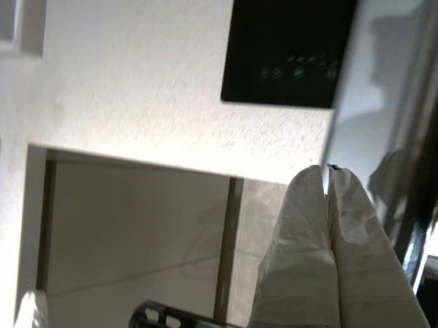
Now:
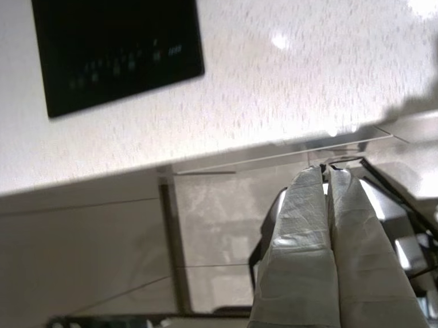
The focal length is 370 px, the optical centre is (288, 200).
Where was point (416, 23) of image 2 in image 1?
out of view
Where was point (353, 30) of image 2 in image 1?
out of view
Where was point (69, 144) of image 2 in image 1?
[237, 135]
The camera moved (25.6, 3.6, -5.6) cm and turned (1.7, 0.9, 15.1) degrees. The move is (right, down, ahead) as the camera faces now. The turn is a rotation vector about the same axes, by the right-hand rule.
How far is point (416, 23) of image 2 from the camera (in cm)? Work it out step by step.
Same point in image 1: out of view, so can't triangulate
Depth by eye ≈ 35.7 cm
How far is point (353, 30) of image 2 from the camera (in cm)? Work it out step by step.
Same point in image 1: out of view, so can't triangulate
Depth by eye ≈ 38.4 cm
